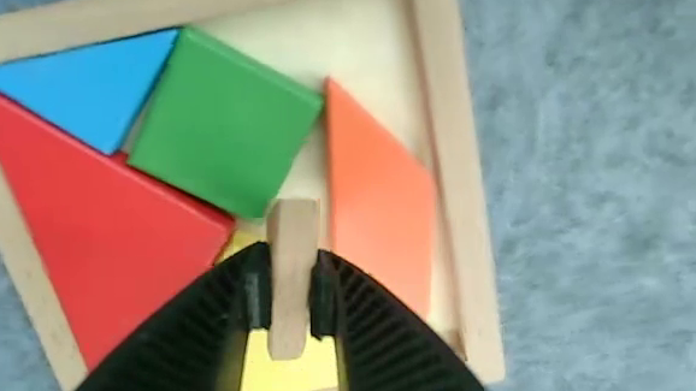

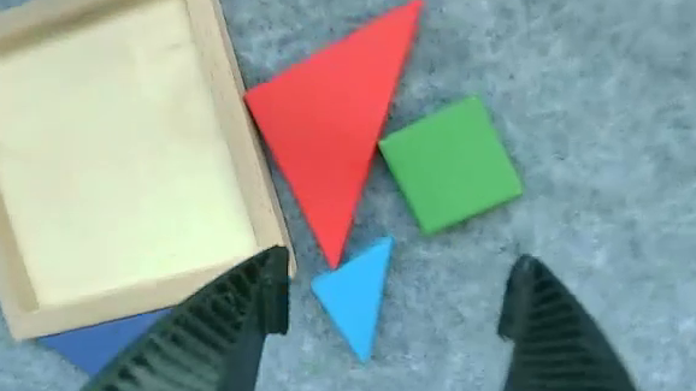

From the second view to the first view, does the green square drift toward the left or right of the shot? left
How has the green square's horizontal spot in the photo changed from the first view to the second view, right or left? right
